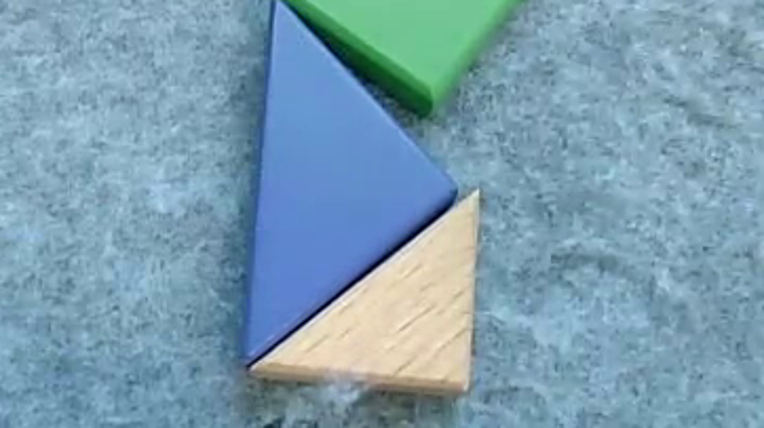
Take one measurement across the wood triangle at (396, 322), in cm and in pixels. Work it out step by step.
Physical size ≈ 2.3 cm
Edge pixels: (363, 280), (452, 392)
Size in pixels = √((452 - 363)² + (392 - 280)²) = 143 px
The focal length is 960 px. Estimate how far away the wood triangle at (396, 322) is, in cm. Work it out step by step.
Distance from the camera = focal length · physical size / size in pixels = 960 · 2.3 / 143 = 15.4 cm
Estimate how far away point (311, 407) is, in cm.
15.5
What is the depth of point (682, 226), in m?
0.167
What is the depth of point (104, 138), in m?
0.162
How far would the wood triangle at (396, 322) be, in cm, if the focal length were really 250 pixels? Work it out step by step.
Distance from the camera = focal length · physical size / size in pixels = 250 · 2.3 / 143 = 4.0 cm
